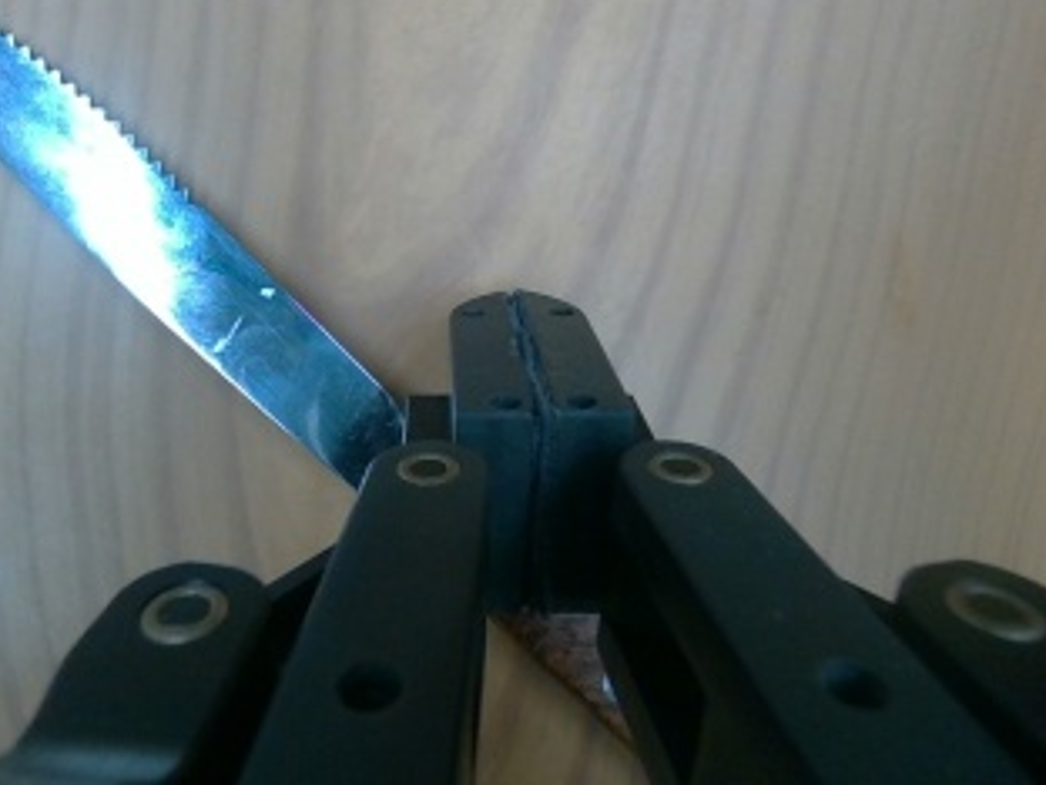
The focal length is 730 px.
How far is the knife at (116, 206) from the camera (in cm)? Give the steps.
Actual span ≈ 1.6 cm
Edge pixels: (81, 242), (159, 164)
Span in pixels = sqrt((159 - 81)^2 + (242 - 164)^2) = 110 px
Distance from the camera = focal length * actual span / span in pixels = 730 * 1.6 / 110 = 10.6 cm
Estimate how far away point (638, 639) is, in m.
0.075
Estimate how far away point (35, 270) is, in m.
0.102
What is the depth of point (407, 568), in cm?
6.0
